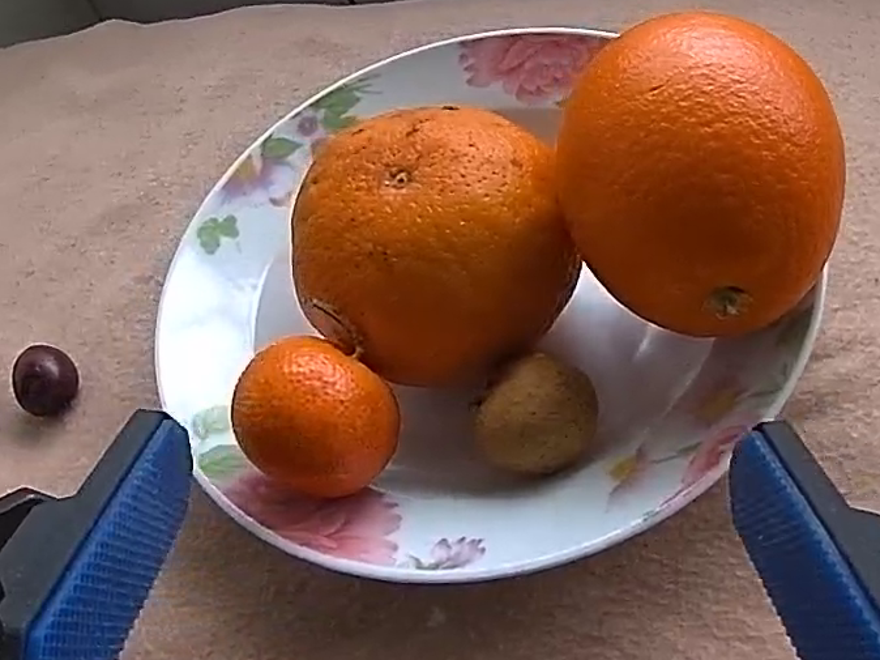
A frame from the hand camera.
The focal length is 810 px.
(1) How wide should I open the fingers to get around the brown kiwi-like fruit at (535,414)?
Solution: roughly 27 mm
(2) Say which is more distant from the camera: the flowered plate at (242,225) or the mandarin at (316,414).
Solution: That would be the flowered plate.
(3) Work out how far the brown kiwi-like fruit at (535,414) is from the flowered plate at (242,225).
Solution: 118 mm or so.
